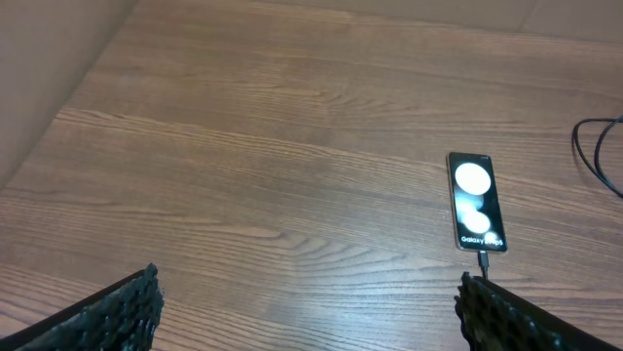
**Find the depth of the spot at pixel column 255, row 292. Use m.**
That's 0.431 metres.

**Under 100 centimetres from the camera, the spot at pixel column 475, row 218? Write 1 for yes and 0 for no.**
1

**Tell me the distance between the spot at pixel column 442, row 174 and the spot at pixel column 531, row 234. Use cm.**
It's about 15.5 centimetres.

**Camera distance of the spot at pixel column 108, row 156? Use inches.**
21.1 inches, roughly.

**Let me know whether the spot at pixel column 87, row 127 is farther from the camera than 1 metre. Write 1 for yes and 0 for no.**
0

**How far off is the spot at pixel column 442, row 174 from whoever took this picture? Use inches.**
Somewhere near 20.4 inches.

